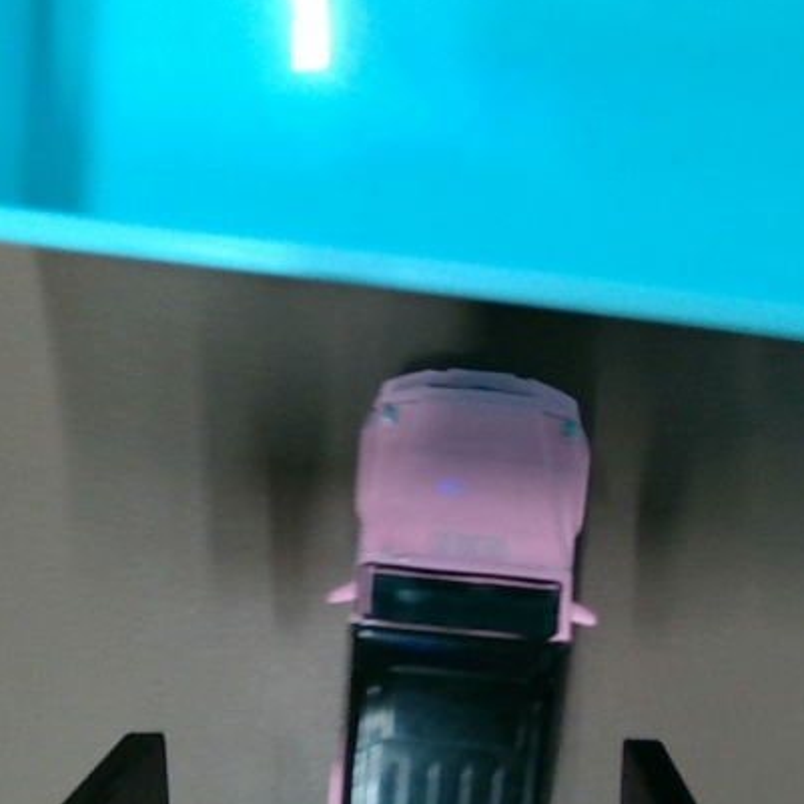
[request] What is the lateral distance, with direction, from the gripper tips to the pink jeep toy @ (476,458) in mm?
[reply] right by 16
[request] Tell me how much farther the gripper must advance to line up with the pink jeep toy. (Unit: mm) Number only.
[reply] 8
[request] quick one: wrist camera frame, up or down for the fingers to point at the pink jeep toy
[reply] up
